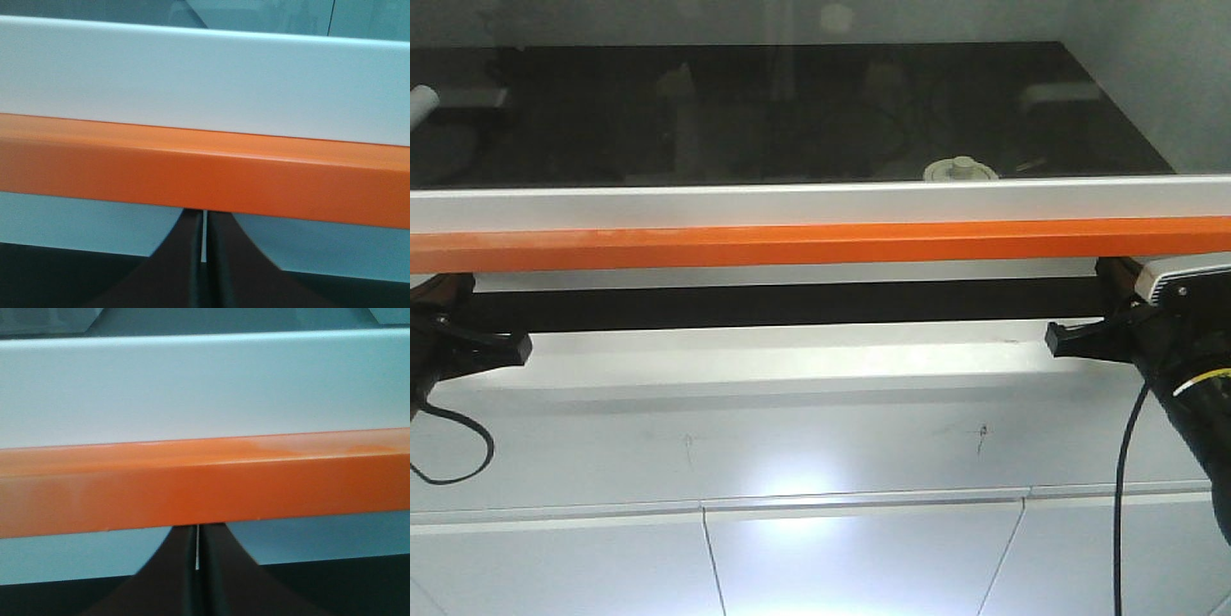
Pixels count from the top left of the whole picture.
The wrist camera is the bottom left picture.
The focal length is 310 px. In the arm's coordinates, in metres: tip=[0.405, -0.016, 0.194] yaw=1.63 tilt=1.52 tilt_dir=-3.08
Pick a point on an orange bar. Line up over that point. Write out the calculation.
Orange bar: pixel (205, 482)
Where the gripper would land: (198, 526)
Gap right in the image ≈ 0.003 m
Gap up in the image ≈ -0.010 m (as if seen from straight overhead; perspective puts the point's pixel above the landing spot)
Image right, in the arm's axes = (cos(yaw), sin(yaw)) = (cos(1.63), sin(1.63)) = (-0.059, 0.998)
Image up, in the arm's axes = (-sin(yaw), cos(yaw)) = (-0.998, -0.059)
Move = gap right × image right + gap up × image up = 0.003 × (-0.059, 0.998) + (-0.010) × (-0.998, -0.059) = (0.010, 0.004) m
New position = tip + move = (0.405, -0.016) + (0.010, 0.004) = (0.415, -0.012) m
Distance to move = √(0.010² + 0.004²) = 0.011 m
Lined up already (within 0.02 m)? 0.011 < 0.02, so yes
